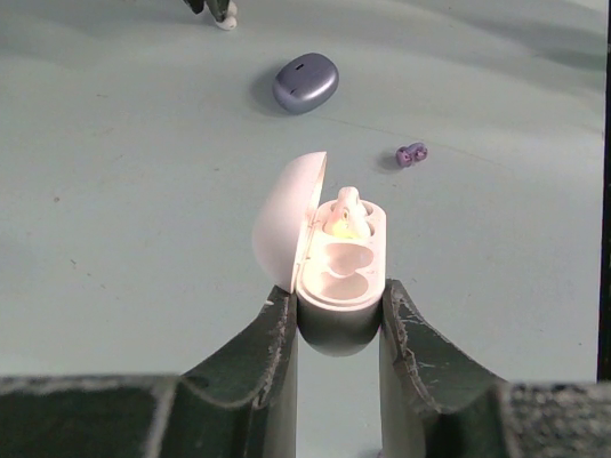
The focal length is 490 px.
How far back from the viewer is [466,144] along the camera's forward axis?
450 mm

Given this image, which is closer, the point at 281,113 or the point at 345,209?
the point at 345,209

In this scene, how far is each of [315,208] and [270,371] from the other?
75mm

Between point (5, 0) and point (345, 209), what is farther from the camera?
point (5, 0)

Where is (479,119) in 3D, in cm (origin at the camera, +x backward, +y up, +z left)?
(-46.2, 10.6, -16.8)

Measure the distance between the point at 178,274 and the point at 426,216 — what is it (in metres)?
0.21

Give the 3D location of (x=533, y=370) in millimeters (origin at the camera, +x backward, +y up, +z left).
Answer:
(-369, -111, -179)

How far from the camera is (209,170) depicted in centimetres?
42.9

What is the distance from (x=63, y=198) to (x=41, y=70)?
0.444ft

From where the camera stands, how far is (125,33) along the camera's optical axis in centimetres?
48.5

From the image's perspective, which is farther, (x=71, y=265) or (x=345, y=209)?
(x=71, y=265)

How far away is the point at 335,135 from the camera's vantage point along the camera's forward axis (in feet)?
1.47

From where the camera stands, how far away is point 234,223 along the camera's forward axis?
41.0 cm

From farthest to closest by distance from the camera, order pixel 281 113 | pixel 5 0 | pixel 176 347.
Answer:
pixel 5 0 → pixel 281 113 → pixel 176 347

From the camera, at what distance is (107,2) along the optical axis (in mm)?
499

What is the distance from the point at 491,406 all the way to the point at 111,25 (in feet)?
1.75

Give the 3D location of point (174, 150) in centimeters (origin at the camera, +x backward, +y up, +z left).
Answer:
(-43.5, 6.8, 11.2)

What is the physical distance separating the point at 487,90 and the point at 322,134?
0.18m

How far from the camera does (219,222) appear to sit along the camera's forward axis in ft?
1.34

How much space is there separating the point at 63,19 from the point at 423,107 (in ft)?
1.16

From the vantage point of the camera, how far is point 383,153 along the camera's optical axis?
44.2 cm

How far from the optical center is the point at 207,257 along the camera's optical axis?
39.7 cm

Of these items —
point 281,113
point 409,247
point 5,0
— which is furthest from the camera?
point 5,0
